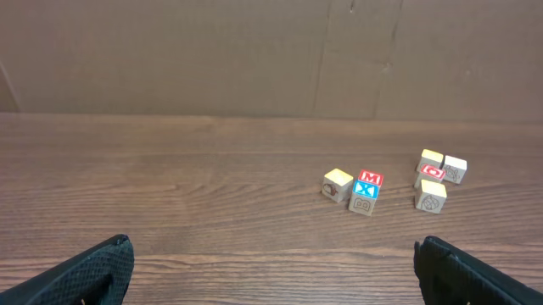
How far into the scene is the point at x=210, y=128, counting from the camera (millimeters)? Roughly 555 mm.
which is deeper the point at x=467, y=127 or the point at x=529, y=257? The point at x=467, y=127.
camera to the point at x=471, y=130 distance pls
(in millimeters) Roughly 622 mm.
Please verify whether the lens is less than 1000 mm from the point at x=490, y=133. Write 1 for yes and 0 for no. 1
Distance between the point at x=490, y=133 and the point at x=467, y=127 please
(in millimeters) Roughly 45 mm.
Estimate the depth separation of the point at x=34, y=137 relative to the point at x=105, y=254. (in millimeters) Roughly 403 mm.
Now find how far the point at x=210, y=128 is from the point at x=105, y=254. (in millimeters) Roughly 488 mm.
